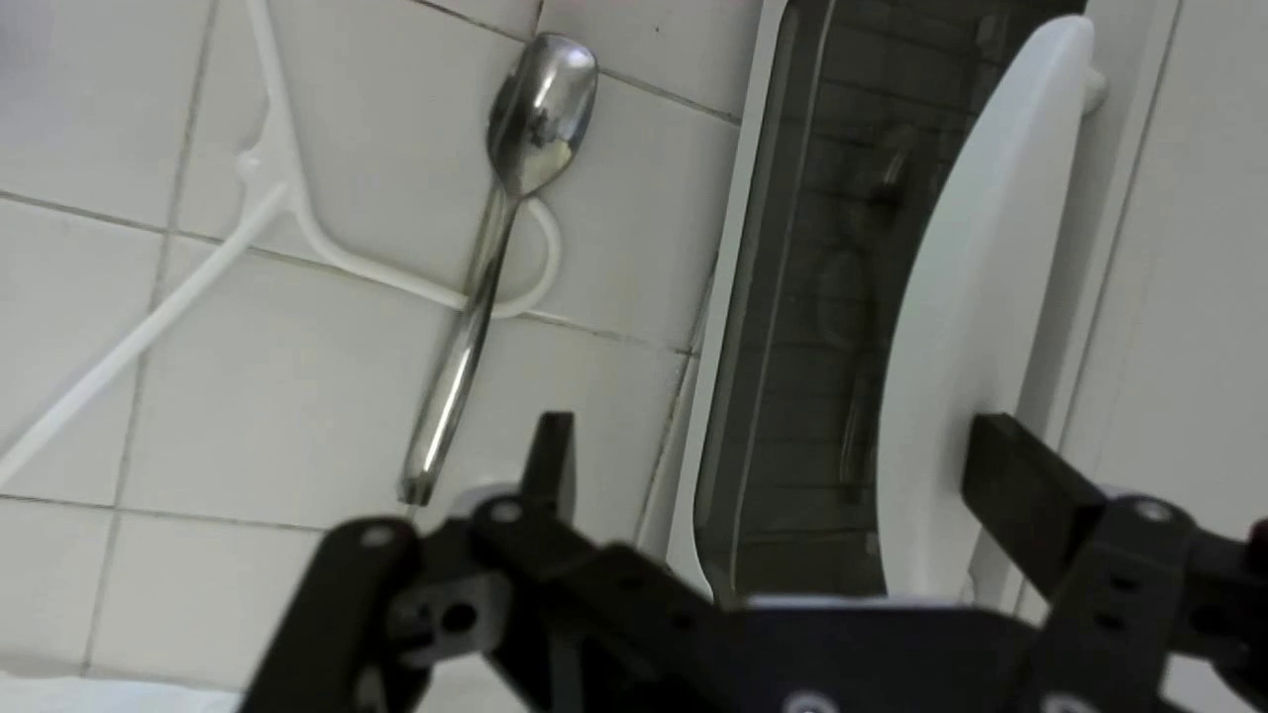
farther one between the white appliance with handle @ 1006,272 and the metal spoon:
the metal spoon
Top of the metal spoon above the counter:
2.9 cm
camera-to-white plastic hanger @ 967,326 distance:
15.5 cm
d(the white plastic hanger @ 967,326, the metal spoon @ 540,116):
18.9 cm
